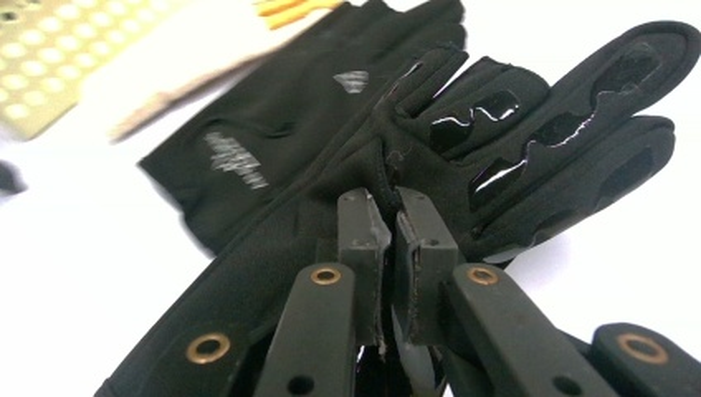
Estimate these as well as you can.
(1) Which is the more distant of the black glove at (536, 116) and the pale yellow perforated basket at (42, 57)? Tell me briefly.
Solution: Farther: the pale yellow perforated basket
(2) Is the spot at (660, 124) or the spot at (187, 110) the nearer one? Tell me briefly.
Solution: Going with the spot at (660, 124).
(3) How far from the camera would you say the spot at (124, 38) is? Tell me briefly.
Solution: Roughly 29.2 centimetres from the viewpoint.
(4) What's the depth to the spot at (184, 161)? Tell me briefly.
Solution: I'd say 19.8 centimetres.
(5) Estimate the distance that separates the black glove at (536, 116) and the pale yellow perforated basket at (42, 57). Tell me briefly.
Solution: Roughly 32.5 centimetres.
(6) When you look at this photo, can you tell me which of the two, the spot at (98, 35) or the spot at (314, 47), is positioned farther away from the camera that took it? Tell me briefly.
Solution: The farther one is the spot at (98, 35).
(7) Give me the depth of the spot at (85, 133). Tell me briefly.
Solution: Close to 26.4 centimetres.
